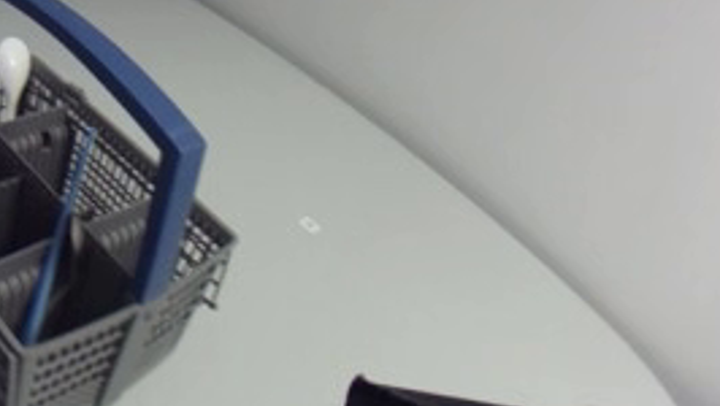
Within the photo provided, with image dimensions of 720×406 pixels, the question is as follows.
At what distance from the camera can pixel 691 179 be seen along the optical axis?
2.195 feet

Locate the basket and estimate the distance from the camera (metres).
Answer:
(104,336), 0.278 metres

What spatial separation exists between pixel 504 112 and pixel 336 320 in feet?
1.261

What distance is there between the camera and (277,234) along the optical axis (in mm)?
559

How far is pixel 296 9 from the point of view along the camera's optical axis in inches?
33.07

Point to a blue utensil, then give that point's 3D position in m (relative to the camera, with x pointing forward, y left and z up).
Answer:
[44, 282], at (0.286, 0.161, -0.041)

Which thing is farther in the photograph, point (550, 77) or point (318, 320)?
point (550, 77)

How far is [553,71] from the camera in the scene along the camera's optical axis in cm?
71.3

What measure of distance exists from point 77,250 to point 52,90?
15.8cm

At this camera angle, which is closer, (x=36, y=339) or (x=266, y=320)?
(x=36, y=339)

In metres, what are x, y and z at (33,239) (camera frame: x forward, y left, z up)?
(0.319, 0.187, -0.020)

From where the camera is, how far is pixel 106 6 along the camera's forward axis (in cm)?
75.3

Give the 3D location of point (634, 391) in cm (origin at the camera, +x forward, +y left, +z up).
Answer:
(66.9, -34.5, -21.1)

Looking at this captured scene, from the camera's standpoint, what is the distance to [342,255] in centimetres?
58.0

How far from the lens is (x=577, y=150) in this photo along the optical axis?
730 mm

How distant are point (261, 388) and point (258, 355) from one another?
0.094ft

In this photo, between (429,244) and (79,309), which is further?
(429,244)

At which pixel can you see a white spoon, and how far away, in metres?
[14, 60], 0.371 metres

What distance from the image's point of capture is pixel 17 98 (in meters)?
0.387

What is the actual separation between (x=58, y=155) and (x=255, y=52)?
476 mm
